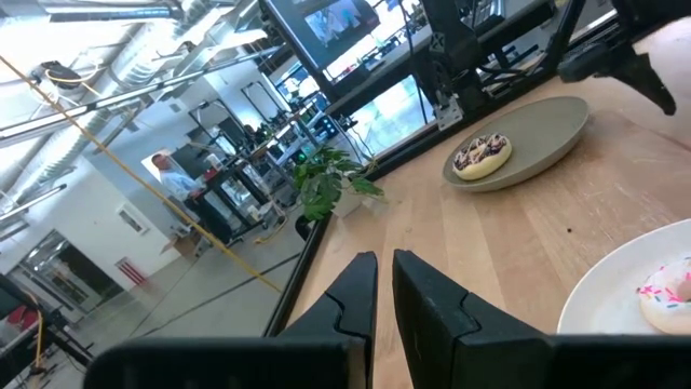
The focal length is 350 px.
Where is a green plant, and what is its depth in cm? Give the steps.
Pixel: (322, 172)
Endpoints: (300, 191), (362, 168)
Size in pixels = √((362 - 300)² + (191 - 168)²) = 66 px
Actual size ≈ 12.2 cm
Distance from the camera = focal length × actual size / size in pixels = 350 × 12.2 / 66 = 64.7 cm
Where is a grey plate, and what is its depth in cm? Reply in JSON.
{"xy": [541, 128], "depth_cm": 46.0}
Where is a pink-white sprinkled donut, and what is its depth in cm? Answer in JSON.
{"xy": [665, 290], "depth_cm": 20.3}
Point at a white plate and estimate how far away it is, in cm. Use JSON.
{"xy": [600, 311], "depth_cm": 22.8}
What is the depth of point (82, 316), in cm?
424.9
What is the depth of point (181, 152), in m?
3.98
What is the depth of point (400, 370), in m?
0.30
